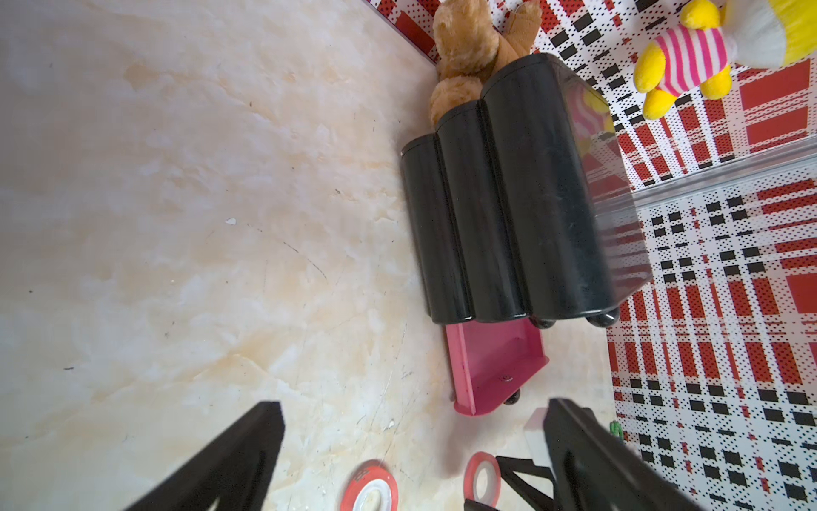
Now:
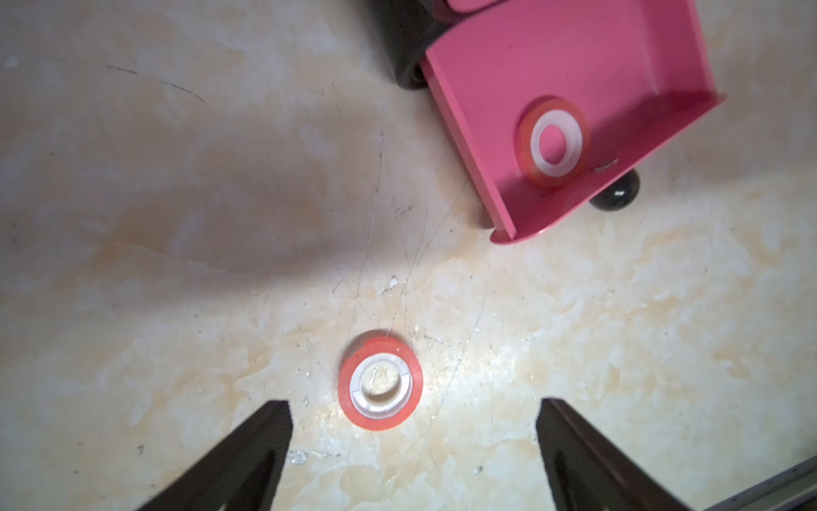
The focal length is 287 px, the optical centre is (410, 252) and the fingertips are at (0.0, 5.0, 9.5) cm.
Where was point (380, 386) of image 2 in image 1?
[366, 509]
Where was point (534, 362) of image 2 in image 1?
[454, 502]
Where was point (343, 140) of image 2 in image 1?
[387, 322]
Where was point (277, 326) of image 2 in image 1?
[315, 445]
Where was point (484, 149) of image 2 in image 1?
[469, 360]
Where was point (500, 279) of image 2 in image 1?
[445, 433]
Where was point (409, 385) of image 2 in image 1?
[386, 510]
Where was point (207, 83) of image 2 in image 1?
[331, 269]
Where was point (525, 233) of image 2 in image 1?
[479, 411]
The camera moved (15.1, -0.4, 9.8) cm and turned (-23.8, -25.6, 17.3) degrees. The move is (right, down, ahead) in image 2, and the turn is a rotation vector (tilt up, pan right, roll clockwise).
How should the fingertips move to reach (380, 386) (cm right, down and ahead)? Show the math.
Match in image 1: (366, 509)
Lens distortion: small
Corrected for the turn = (366, 509) rotated by (23.8, 25.6, -17.3) degrees = (544, 340)
Disparity in x = 544 - 380 = 164 px
Pixels from centre = 544 - 410 = 134 px
Depth = (focal length * move right - pixels from centre * move ahead) / disparity = (287 * 15.1 - 134 * 9.8) / 164 = (4333.7 - 1313.2) / 164 = 3020.5 / 164 = 18.4 cm
Right of the camera ≈ -1.9 cm
Down from the camera ≈ 8.1 cm
From the fingertips = (right, down, depth) - fingertips = (-1.9, 8.1, 18.4) - (0.0, 5.0, 9.5) = (-1.9, 3.1, 8.9) cm
Would closing now pinch that exact spot? no
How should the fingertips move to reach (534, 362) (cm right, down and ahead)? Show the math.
Match in image 1: (454, 502)
Lens distortion: small
Corrected for the turn = (454, 502) rotated by (23.8, 25.6, -17.3) degrees = (635, 331)
Disparity in x = 635 - 534 = 101 px
Pixels from centre = 635 - 410 = 225 px
Depth = (focal length * move right - pixels from centre * move ahead) / disparity = (287 * 15.1 - 225 * 9.8) / 101 = (4333.7 - 2205) / 101 = 2128.7 / 101 = 21.1 cm
Right of the camera ≈ 9.1 cm
Down from the camera ≈ 7.6 cm
From the fingertips = (right, down, depth) - fingertips = (9.1, 7.6, 21.1) - (0.0, 5.0, 9.5) = (9.1, 2.6, 11.6) cm
Would closing now pinch that exact spot? no
